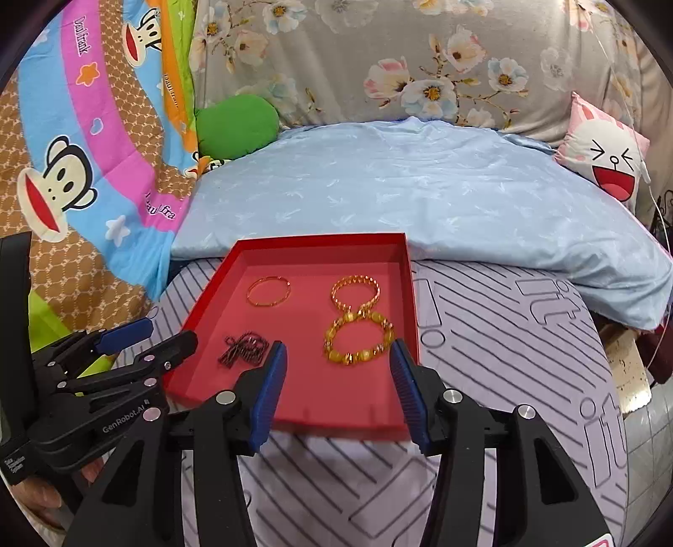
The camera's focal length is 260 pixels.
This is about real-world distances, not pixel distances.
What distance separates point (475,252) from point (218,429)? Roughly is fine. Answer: I get 35cm.
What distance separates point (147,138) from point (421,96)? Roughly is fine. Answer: I get 93cm.
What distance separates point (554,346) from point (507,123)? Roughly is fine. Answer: I get 99cm.
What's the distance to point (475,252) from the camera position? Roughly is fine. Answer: Estimated at 32cm.
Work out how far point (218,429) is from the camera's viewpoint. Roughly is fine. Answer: That's 6cm.
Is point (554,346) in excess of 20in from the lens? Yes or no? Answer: No.
